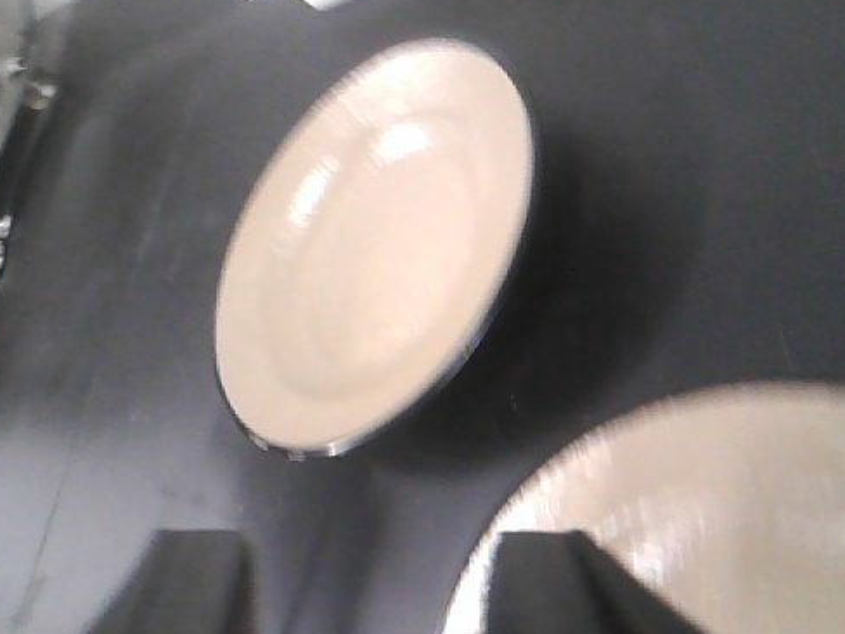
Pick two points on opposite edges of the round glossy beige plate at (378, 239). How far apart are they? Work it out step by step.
Actual size ≈ 20.0 cm
Endpoints: (275, 446), (474, 47)
Apparent size = √((474 - 275)² + (446 - 47)²) = 446 px
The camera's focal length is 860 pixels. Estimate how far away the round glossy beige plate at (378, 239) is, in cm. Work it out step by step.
Depth = focal length · actual size / apparent size = 860 · 20.0 / 446 = 38.6 cm
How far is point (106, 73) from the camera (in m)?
0.932
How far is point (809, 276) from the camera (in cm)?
30.5
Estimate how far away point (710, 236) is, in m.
0.339
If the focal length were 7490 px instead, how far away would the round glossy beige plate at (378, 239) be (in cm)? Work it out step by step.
Depth = focal length · actual size / apparent size = 7490 · 20.0 / 446 = 335.9 cm
